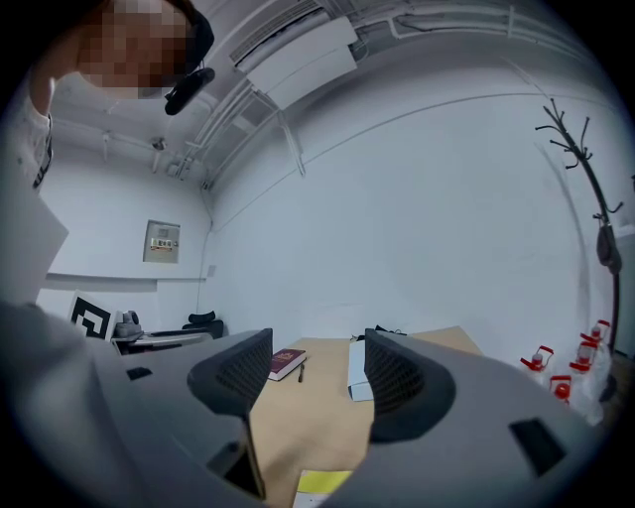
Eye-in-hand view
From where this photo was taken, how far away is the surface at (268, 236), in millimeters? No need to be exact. 1280mm
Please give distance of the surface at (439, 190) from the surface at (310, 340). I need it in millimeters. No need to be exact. 1200mm
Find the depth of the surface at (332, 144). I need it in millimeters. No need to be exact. 1012mm
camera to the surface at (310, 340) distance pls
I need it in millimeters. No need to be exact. 936mm
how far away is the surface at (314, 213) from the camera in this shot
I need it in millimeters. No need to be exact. 1047mm
